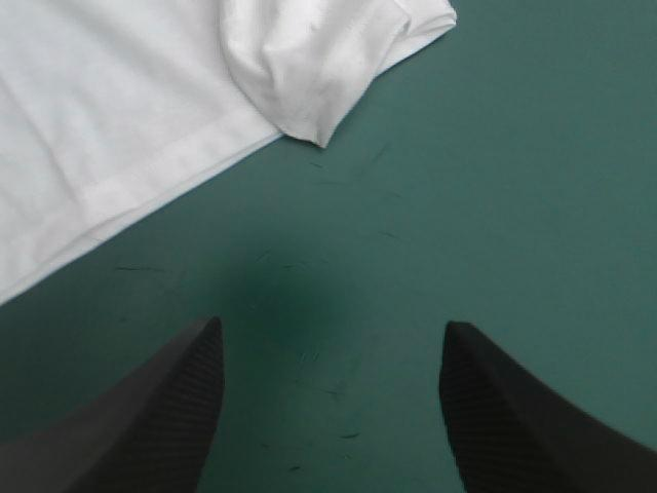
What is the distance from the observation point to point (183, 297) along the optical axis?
25.8cm

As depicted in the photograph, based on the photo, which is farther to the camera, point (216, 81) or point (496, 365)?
point (216, 81)

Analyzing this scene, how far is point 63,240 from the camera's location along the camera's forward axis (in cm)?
25.3

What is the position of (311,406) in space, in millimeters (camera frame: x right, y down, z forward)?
(-8, 94, 262)

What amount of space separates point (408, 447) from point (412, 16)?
23.0cm

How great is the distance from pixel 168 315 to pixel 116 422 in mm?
188

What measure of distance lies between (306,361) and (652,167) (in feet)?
0.73

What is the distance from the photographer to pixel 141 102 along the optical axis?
0.26m

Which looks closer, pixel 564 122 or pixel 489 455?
pixel 489 455

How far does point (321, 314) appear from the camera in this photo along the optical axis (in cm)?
26.5

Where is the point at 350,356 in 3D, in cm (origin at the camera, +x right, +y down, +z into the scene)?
(1.2, 7.0, 26.5)

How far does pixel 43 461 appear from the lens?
0.06 m

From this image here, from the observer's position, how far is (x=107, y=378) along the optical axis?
0.25m

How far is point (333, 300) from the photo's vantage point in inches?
10.49

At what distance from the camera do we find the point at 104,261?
0.835 ft

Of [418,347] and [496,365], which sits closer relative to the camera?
[496,365]
